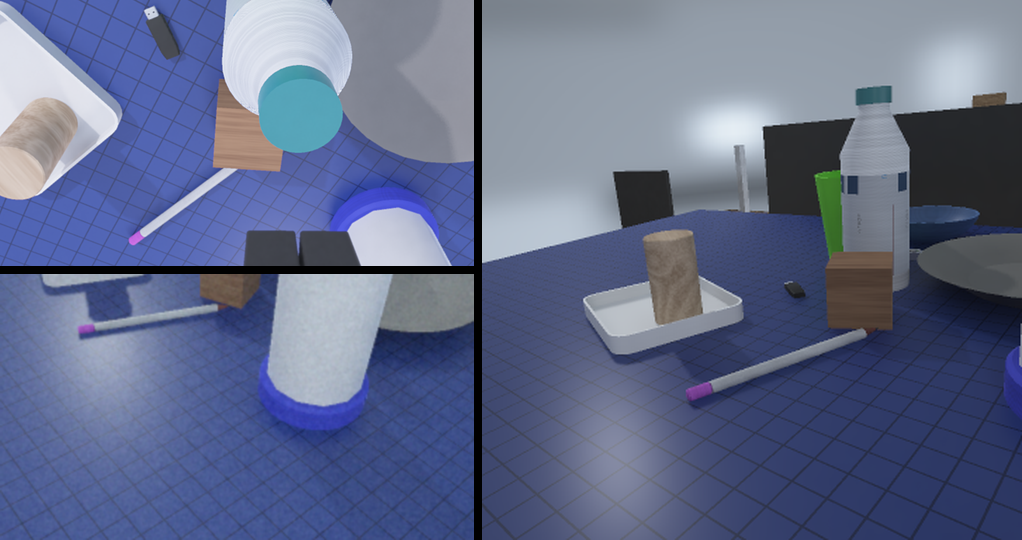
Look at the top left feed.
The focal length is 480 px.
Query: Distance, please: fingertips to the cube at (241, 137). Report lengths in cm. A rough figure will do. Tell me briefly.
Result: About 22cm straight-line.
Query: What is the projected distance from the fingertips to the plate at (433, 57) along the approach direction (cm)? A rough figure will do. Tell me briefly.
Result: About 25cm, forward only.
Query: Which side of the fingers is the tray at (32, 76) on, and how far over (cm)? A rough figure will do. Tell me briefly.
Result: About 17cm left.
Query: right shift needed to reach the pen at (181, 205)? (Y/N)
Result: N.
Query: how far left-right is the cylinder at (29, 149) relative to the hand
Report lengths in cm. A rough figure will do. Tell me briefly.
Result: Estimate: 15cm left.
Query: Relative to where the hand is now, is the plug at (161, 33) left or right? Tell me briefly.
Result: Left.
Query: Horizontally speaking, is the plate at (433, 57) right of the tool tip? (Y/N)
Result: Y.
